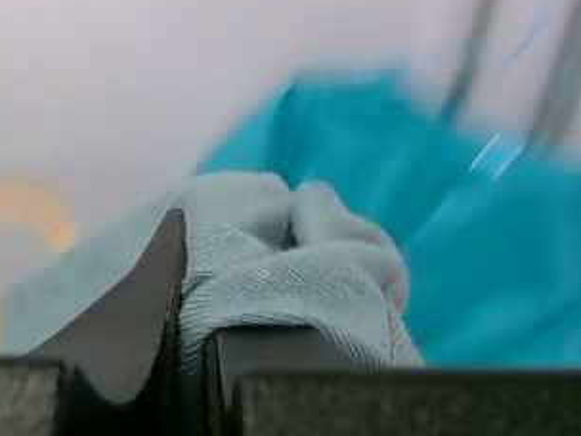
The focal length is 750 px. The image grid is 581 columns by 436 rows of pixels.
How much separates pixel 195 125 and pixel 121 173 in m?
0.088

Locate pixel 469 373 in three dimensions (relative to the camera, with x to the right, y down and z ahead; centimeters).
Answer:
(0.8, 0.7, 3.7)

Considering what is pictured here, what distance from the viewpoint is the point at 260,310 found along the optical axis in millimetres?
96

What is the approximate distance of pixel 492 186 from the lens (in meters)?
0.674

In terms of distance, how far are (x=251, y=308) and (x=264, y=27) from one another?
62.2 cm

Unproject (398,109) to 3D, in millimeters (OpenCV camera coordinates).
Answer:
(104, -106, 741)

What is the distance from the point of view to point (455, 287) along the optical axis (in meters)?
0.727

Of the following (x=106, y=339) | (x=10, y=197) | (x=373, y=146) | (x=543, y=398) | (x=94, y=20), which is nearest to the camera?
(x=543, y=398)

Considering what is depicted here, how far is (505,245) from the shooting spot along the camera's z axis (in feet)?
2.269

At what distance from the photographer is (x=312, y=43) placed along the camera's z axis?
2.356 ft

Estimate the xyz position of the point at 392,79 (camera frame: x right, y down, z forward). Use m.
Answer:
(0.103, -0.142, 0.771)

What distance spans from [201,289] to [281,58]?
2.083 ft

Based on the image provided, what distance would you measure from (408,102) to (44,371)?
2.423 ft

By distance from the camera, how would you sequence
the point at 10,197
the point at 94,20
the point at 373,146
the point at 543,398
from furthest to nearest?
the point at 373,146
the point at 94,20
the point at 10,197
the point at 543,398

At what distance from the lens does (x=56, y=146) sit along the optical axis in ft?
2.253

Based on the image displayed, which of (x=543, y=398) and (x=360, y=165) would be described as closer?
(x=543, y=398)

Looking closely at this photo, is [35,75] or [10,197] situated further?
[35,75]

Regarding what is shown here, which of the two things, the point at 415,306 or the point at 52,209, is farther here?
the point at 415,306

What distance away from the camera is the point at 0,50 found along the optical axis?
0.611 m

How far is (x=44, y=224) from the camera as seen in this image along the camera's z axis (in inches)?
15.57

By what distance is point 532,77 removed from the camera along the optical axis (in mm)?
849

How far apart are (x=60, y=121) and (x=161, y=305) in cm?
61.7

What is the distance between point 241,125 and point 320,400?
72.0 cm
